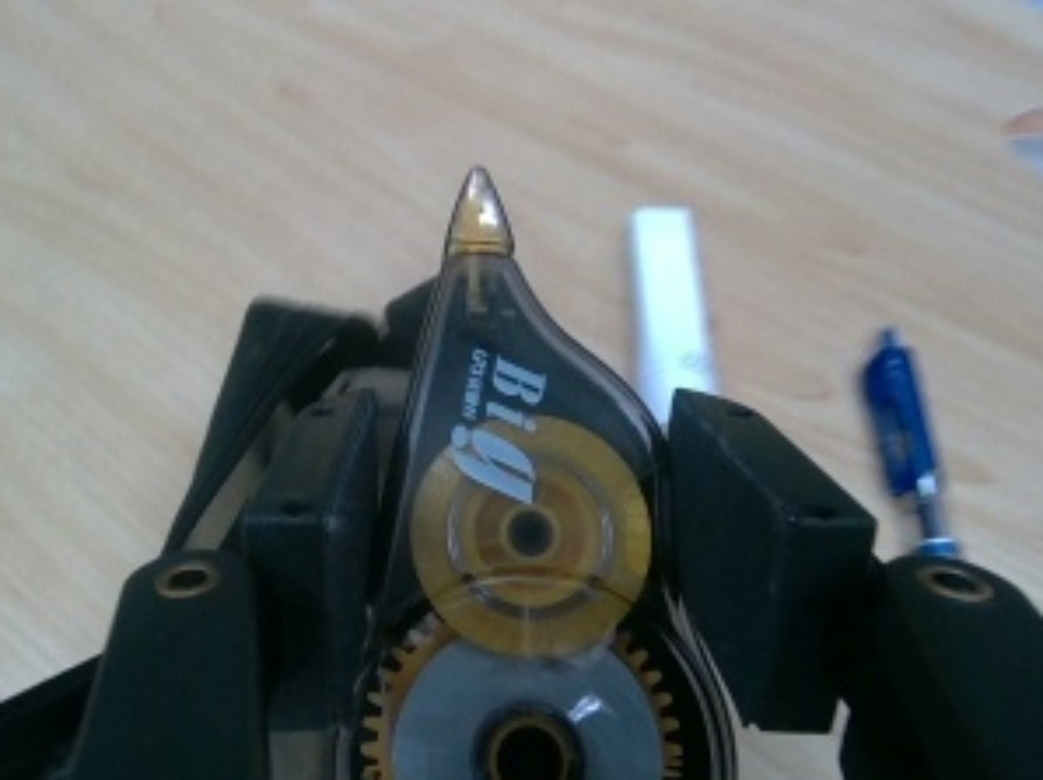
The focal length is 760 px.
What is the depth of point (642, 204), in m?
0.29
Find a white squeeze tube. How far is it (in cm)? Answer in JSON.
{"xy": [673, 323], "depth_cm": 23.3}
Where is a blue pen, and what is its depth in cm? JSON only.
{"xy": [894, 390], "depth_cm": 23.3}
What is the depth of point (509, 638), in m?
0.09
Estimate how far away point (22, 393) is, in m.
0.26
